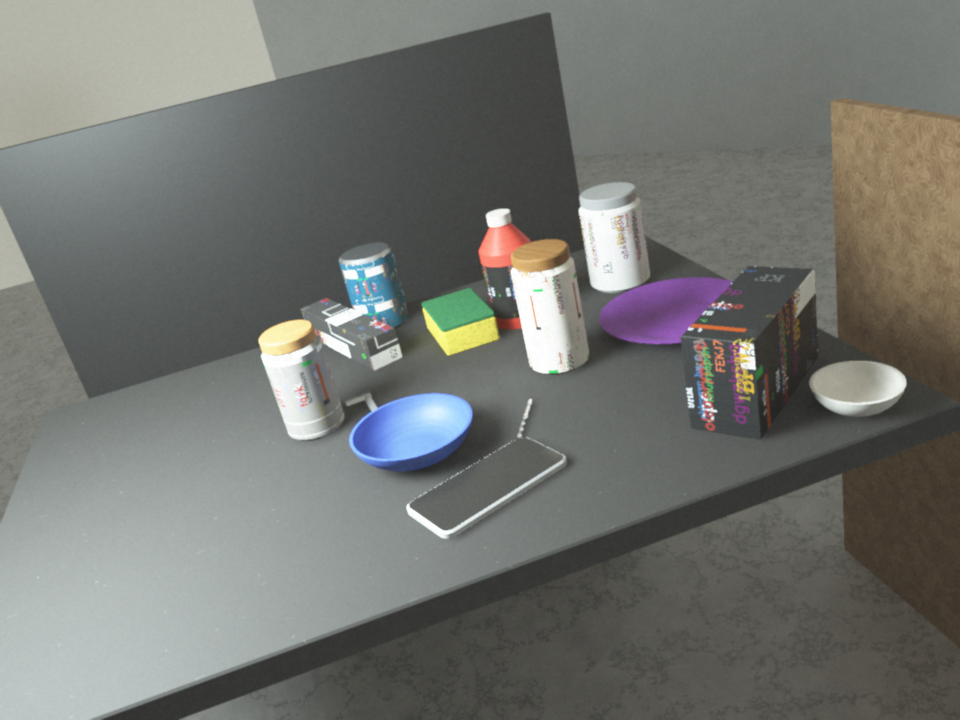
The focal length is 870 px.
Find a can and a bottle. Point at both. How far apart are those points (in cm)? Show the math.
Can: pixel (374, 283), depth ≈ 117.4 cm
Bottle: pixel (501, 267), depth ≈ 109.1 cm
Difference in the image plane ≈ 17.0 cm
Depth difference = 117.4 − 109.1 = 8.3 cm
Total distance = √(difference in the image plane² + depth difference²) = √(17.0² + 8.3²) = 18.9 cm
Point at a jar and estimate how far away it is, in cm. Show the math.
Pixel: (614, 237)
Edges: (607, 184), (621, 291)
Size in pixels = √((621 − 607)² + (291 − 184)²) = 108 px
True size ≈ 14.2 cm
Depth = focal length × true size ÷ size in pixels = 870 × 14.2 ÷ 108 = 114.4 cm
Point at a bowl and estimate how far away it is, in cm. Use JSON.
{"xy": [857, 387], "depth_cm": 82.8}
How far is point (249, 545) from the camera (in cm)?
81.2
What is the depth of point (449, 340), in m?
1.086
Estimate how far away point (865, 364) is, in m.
0.827
